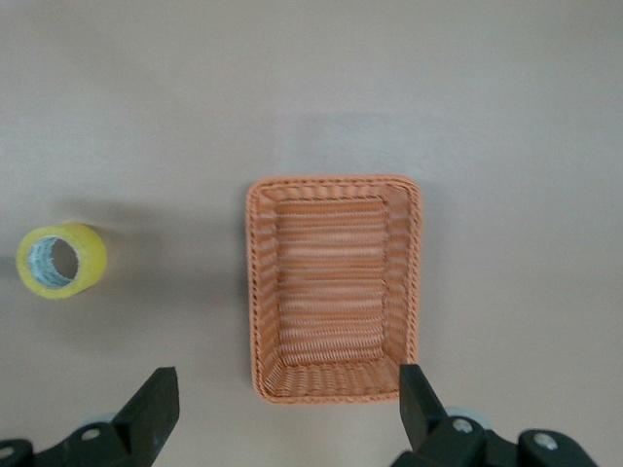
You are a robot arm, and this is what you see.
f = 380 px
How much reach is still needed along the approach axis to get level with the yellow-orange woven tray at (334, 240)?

Roughly 0.428 m

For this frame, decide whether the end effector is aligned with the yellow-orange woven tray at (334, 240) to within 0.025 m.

No

